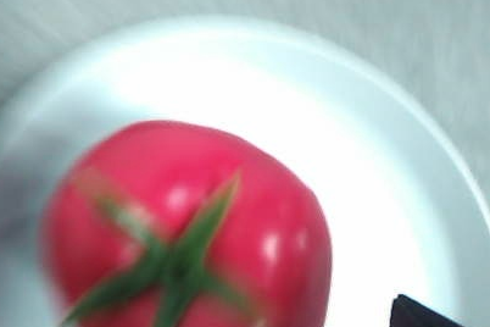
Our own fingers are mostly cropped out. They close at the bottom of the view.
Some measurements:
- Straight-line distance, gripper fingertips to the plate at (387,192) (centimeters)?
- 12.0 cm from the fingertips.
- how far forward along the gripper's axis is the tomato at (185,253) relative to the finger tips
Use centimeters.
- Approximately 2.3 cm.
